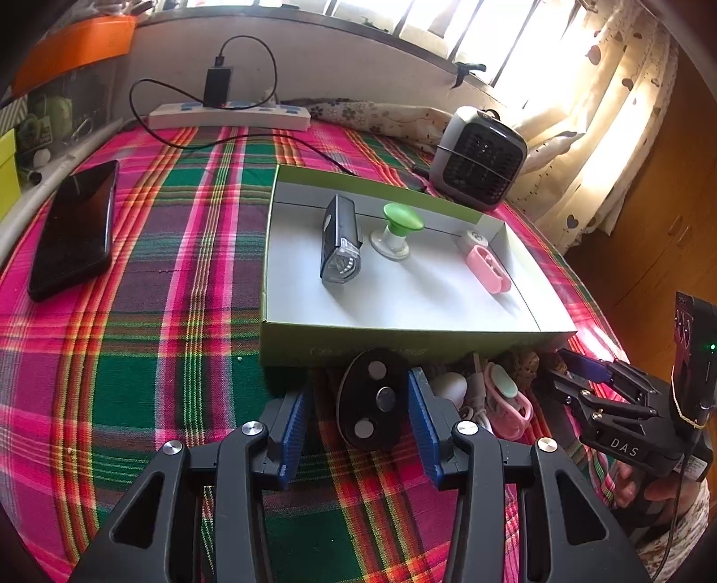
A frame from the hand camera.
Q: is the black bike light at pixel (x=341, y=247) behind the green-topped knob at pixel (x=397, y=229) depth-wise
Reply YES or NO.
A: NO
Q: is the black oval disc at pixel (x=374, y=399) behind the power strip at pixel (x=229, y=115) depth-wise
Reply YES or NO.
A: NO
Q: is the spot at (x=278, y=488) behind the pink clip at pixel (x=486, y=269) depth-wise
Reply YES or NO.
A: NO
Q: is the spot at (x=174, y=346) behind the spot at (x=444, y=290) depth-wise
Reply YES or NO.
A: NO
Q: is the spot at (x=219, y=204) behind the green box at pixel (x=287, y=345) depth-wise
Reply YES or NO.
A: YES
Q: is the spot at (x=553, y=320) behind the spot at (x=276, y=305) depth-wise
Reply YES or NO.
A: YES
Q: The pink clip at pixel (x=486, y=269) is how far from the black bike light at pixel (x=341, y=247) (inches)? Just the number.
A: 5.5
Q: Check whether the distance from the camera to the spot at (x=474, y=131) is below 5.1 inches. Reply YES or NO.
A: NO
